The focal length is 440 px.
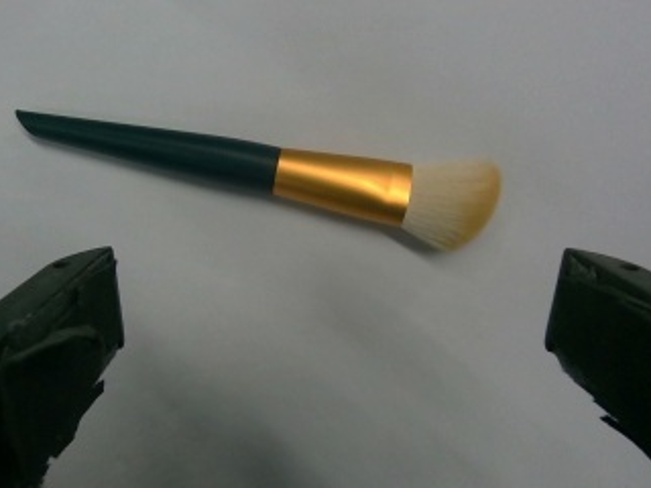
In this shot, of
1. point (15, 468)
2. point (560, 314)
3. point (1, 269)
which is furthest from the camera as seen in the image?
point (1, 269)

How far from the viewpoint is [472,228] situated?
15.2 centimetres

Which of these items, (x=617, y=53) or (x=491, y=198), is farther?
(x=617, y=53)

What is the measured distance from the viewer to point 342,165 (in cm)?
15.3

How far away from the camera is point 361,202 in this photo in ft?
0.503

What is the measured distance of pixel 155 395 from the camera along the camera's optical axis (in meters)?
0.147

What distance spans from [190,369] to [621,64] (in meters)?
0.207

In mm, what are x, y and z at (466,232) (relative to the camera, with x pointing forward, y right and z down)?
(153, 47, -4)

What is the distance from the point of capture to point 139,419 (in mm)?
146

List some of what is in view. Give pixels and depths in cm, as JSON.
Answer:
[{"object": "makeup brush", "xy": [267, 173], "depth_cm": 15.1}]

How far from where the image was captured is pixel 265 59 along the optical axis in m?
0.174

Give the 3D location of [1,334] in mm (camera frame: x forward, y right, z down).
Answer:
(57, -45, 12)

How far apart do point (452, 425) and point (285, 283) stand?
76 mm

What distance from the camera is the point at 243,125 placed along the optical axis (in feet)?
0.550

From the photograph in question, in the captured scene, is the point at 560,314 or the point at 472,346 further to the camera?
the point at 472,346

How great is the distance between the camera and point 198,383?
0.150 m

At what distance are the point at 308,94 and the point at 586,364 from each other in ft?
0.433

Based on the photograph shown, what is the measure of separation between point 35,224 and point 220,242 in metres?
0.068
